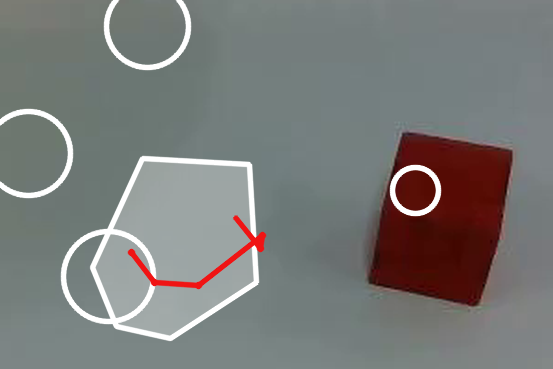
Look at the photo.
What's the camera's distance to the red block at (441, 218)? Approximately 462 millimeters.
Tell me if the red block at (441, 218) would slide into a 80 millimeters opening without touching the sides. yes
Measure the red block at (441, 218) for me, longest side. My estimate is 68 millimeters.
